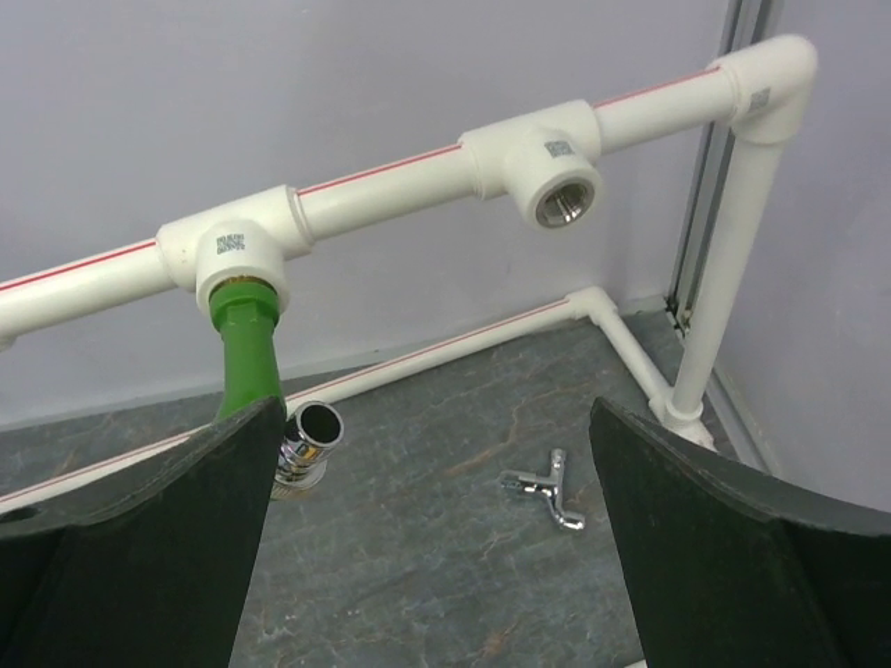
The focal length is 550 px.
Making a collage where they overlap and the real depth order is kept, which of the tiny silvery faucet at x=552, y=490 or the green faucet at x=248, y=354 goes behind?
The tiny silvery faucet.

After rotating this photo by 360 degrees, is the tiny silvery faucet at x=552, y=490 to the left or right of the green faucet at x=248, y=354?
Right.

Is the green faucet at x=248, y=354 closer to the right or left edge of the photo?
Left.

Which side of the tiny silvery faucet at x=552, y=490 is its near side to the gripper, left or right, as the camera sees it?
Left.

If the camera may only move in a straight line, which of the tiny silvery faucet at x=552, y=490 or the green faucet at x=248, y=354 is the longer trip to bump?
The tiny silvery faucet.

